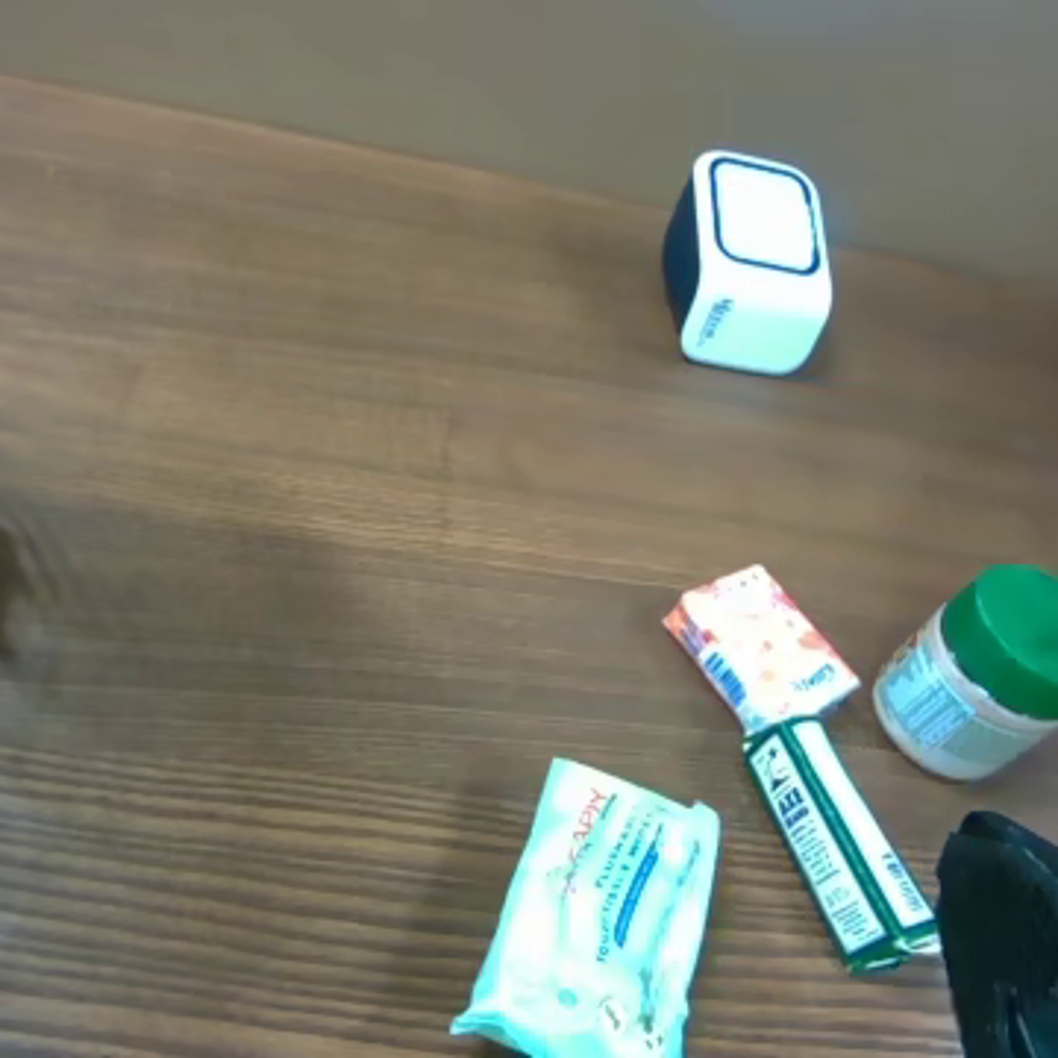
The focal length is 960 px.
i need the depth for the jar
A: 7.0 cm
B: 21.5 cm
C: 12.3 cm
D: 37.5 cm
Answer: D
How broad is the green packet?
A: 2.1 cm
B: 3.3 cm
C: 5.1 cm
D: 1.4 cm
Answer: B
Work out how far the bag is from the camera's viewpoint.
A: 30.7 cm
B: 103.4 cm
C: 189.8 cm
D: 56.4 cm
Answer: A
